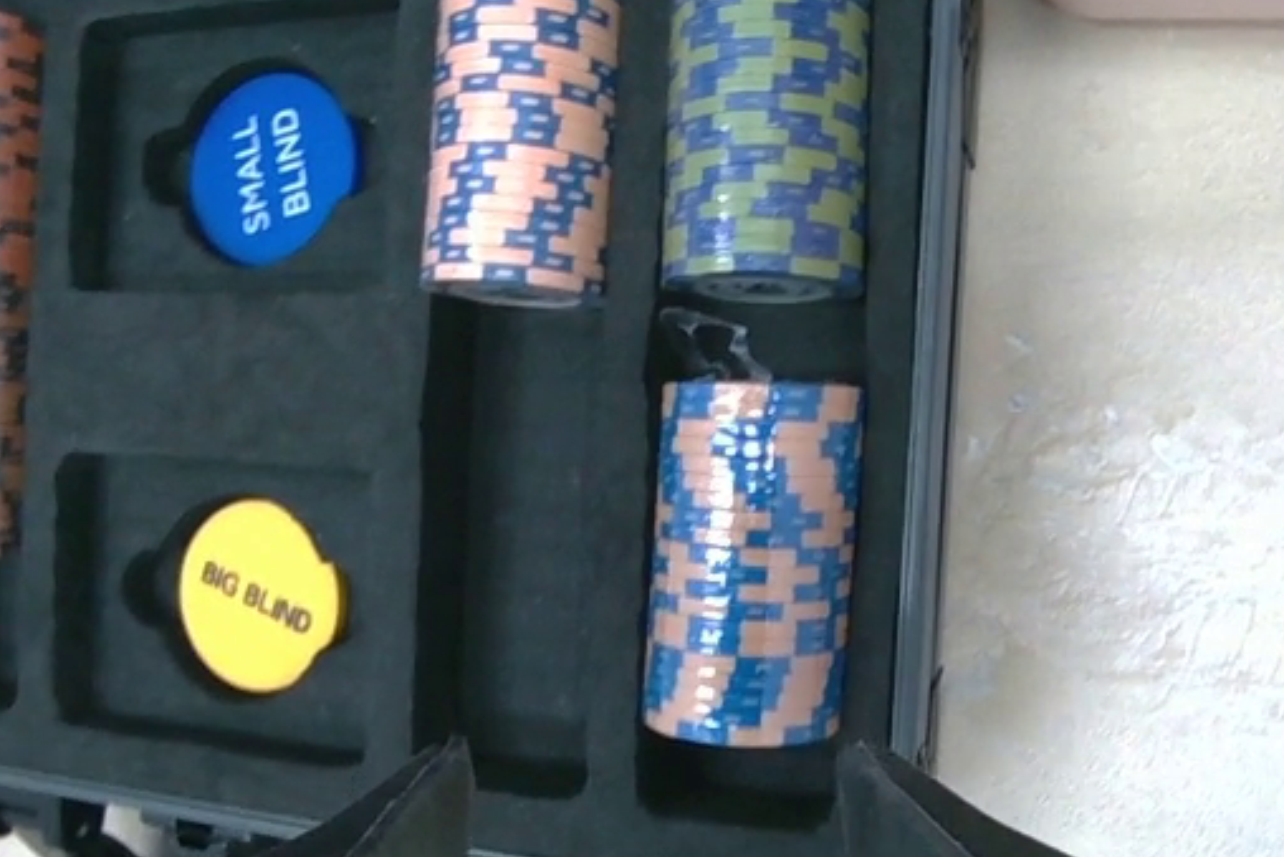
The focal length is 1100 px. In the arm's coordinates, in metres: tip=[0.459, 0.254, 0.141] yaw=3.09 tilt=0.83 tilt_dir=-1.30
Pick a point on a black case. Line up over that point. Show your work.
Black case: pixel (436, 420)
Spot straight below the gripper: (765, 694)
Error right in the picture ≈ -0.078 m
Error up in the picture ≈ 0.055 m
Picture right, in the arm's axes = (cos(yaw), sin(yaw)) = (cos(3.09), sin(3.09)) = (-0.999, 0.052)
Picture up, in the arm's axes = (-sin(yaw), cos(yaw)) = (-0.052, -0.999)
Move = error right × picture right + error up × picture up = -0.078 × (-0.999, 0.052) + 0.055 × (-0.052, -0.999) = (0.075, -0.059) m
Goal = tip + move = (0.459, 0.254) + (0.075, -0.059) = (0.534, 0.195) m
Length of the move = √(0.075² + (-0.059)²) = 0.095 m
Lined up to begin with (within 0.02 m)? 0.095 ≥ 0.02, so no
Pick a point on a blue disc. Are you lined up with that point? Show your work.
Blue disc: pixel (271, 183)
Spot straight below the gripper: (765, 694)
Error right in the picture ≈ -0.131 m
Error up in the picture ≈ 0.117 m
Picture right, in the arm's axes = (cos(yaw), sin(yaw)) = (cos(3.09), sin(3.09)) = (-0.999, 0.052)
Picture up, in the arm's axes = (-sin(yaw), cos(yaw)) = (-0.052, -0.999)
Move = error right × picture right + error up × picture up = -0.131 × (-0.999, 0.052) + 0.117 × (-0.052, -0.999) = (0.125, -0.124) m
Goal = tip + move = (0.459, 0.254) + (0.125, -0.124) = (0.584, 0.130) m
Length of the move = √(0.125² + (-0.124)²) = 0.176 m
Lined up (within 0.02 m)? 0.176 ≥ 0.02, so no
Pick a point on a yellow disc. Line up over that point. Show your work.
Yellow disc: pixel (256, 575)
Spot straight below the gripper: (765, 694)
Error right in the picture ≈ -0.138 m
Error up in the picture ≈ 0.020 m
Picture right, in the arm's axes = (cos(yaw), sin(yaw)) = (cos(3.09), sin(3.09)) = (-0.999, 0.052)
Picture up, in the arm's axes = (-sin(yaw), cos(yaw)) = (-0.052, -0.999)
Move = error right × picture right + error up × picture up = -0.138 × (-0.999, 0.052) + 0.020 × (-0.052, -0.999) = (0.137, -0.027) m
Goal = tip + move = (0.459, 0.254) + (0.137, -0.027) = (0.596, 0.227) m
Length of the move = √(0.137² + (-0.027)²) = 0.140 m
Lined up to begin with (within 0.02 m)? 0.140 ≥ 0.02, so no
